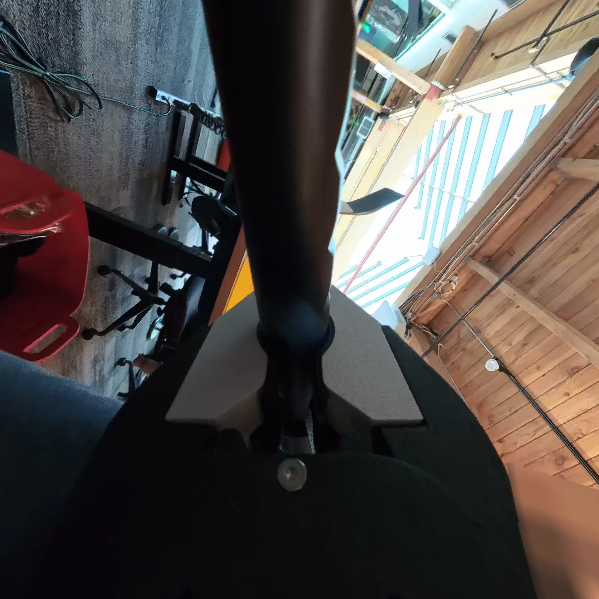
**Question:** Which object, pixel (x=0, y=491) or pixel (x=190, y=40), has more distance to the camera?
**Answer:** Pixel (x=190, y=40)

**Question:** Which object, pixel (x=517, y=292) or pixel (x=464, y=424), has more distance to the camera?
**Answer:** Pixel (x=517, y=292)

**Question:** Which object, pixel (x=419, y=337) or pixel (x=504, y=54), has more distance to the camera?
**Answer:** Pixel (x=504, y=54)

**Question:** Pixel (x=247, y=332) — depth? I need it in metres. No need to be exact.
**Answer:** 0.1 m

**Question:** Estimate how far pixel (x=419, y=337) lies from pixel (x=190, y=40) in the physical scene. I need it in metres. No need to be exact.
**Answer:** 3.8 m

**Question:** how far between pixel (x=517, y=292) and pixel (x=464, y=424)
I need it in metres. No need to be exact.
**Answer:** 3.2 m

